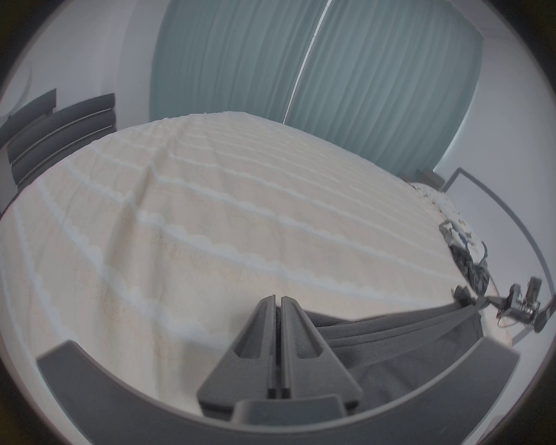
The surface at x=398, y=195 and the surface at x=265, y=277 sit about 734 mm from each other.
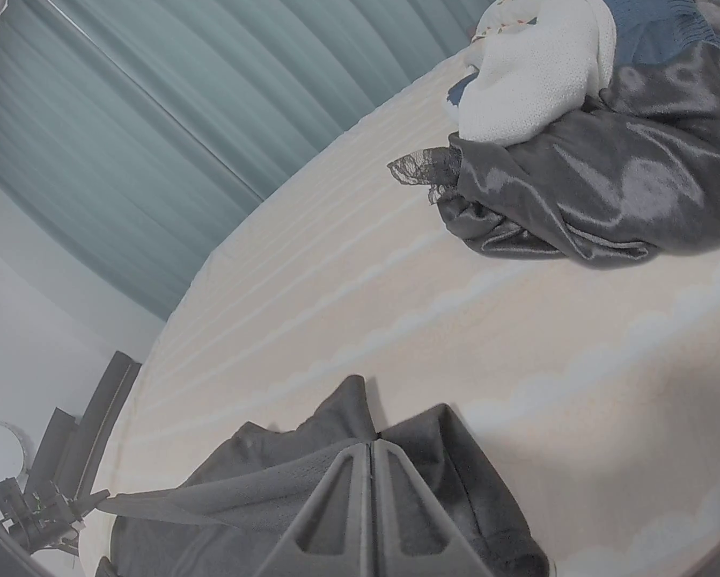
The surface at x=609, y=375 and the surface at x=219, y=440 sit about 326 mm from each other.
